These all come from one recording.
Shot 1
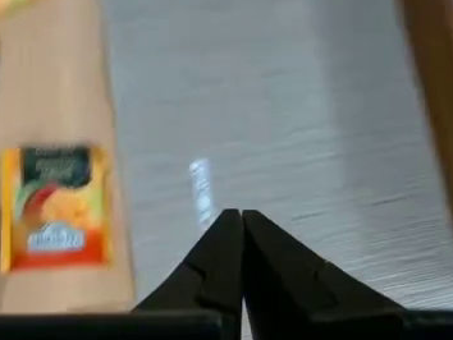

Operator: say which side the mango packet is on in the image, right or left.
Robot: Left
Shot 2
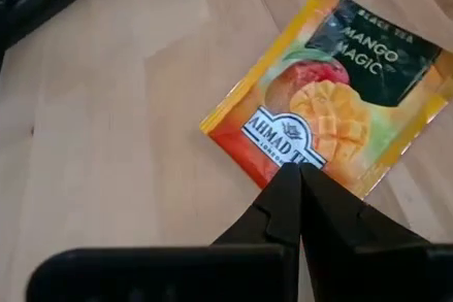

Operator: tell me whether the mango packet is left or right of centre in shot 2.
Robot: Right
